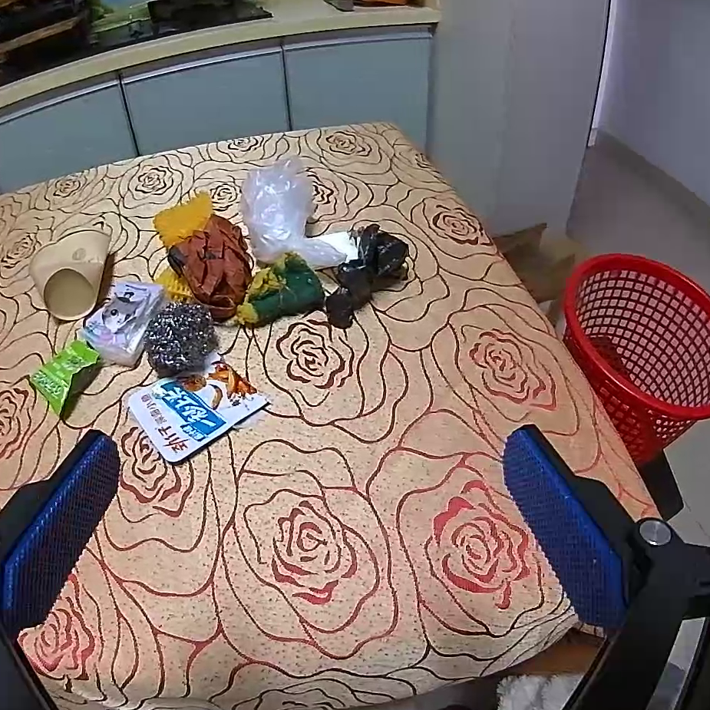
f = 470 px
Would pulling the green wrapper at 65,375 toward the steel scourer at 182,338 mean dragging it to the right in the image?

yes

For an observer opposite the camera and looking at it, does the blue-white snack wrapper at 196,410 appear to the left of the tipped paper cup at 74,275?

yes

If the photo were rotated 180 degrees, which side of the green wrapper at 65,375 would the steel scourer at 182,338 be on, right or left?

left

Which vertical rule-of-thirds line is the blue-white snack wrapper at 196,410 nearer to: right or left?

left

